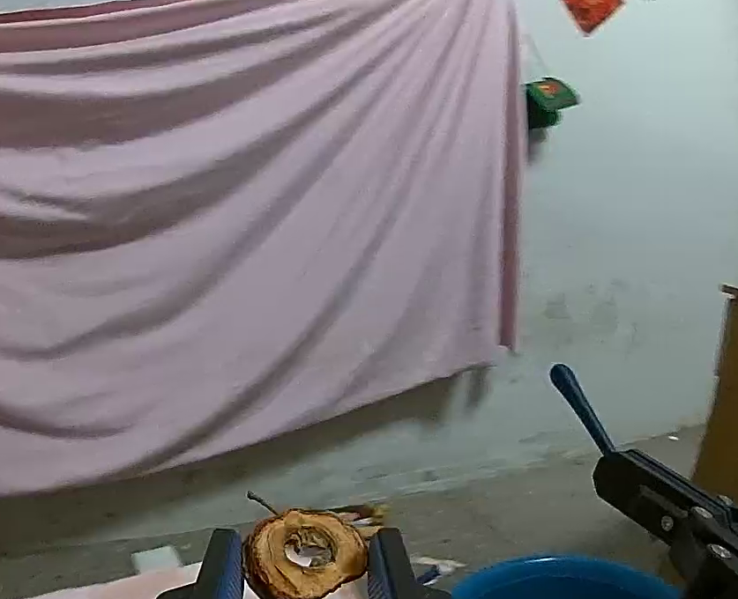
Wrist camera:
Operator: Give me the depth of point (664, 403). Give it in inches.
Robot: It's 74.4 inches away.
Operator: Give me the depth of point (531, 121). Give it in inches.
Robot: 52.3 inches.
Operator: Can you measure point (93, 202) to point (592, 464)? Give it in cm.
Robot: Somewhere around 163.3 centimeters.
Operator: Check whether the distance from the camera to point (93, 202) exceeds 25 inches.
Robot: Yep.
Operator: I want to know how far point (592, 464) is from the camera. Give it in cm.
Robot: That's 165.4 centimeters.
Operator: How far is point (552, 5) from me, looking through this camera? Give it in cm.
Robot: Looks like 137.5 centimeters.
